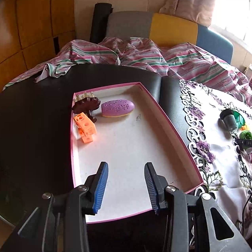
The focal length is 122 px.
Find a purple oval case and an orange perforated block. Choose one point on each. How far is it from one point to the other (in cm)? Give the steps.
Purple oval case: pixel (117, 108), depth: about 26.2 cm
Orange perforated block: pixel (85, 129), depth: about 18.0 cm
Offset across the image: about 6.7 cm
Depth offset = 26.2 - 18.0 = 8.2 cm
Total distance = sqrt(offset across the image^2 + depth offset^2) = sqrt(6.7^2 + 8.2^2) = 10.6 cm
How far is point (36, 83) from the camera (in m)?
0.415
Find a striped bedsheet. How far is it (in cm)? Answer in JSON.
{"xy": [146, 56], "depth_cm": 58.2}
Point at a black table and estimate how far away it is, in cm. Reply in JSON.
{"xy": [27, 117], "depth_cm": 28.2}
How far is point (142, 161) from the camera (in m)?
0.211
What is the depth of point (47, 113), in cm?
29.1
